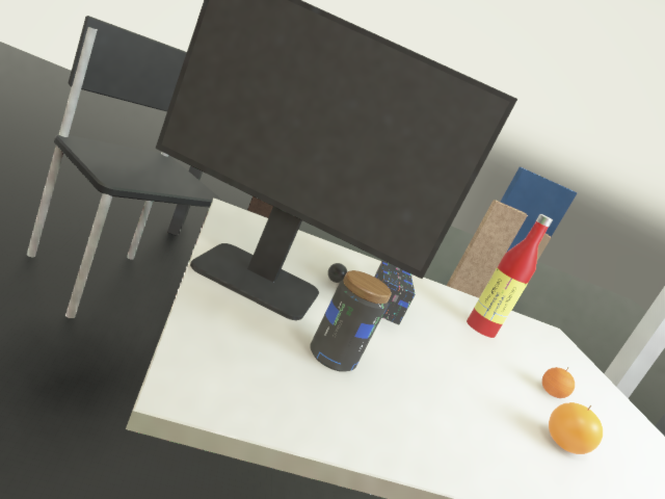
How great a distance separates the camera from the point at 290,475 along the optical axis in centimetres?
148.2

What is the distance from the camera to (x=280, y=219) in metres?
0.972

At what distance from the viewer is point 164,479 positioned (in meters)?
1.295

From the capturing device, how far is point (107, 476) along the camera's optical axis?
1237 mm

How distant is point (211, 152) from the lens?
957 mm

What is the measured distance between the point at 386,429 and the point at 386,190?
386 mm

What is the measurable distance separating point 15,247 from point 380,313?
1650 millimetres

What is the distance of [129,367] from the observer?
5.269ft

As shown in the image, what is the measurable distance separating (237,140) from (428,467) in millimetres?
605

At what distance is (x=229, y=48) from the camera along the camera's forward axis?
0.907 meters

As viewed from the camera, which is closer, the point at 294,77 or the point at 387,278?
the point at 294,77

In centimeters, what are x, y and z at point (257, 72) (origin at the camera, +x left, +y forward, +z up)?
(12.7, 90.7, 29.8)

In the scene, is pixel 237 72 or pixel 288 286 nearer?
pixel 237 72

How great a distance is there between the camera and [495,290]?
123.1cm

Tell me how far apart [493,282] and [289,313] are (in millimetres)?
549

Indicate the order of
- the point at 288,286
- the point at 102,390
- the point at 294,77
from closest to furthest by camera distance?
1. the point at 294,77
2. the point at 288,286
3. the point at 102,390

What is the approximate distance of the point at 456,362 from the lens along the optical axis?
1.050 metres

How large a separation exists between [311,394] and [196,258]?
353 millimetres

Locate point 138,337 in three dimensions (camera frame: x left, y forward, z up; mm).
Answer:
(631, 1758, -286)

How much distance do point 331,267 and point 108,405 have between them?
0.759m

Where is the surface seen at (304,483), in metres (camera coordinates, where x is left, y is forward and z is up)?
(0.075, 1.476, -0.641)

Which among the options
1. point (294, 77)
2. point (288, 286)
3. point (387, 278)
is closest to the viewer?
point (294, 77)
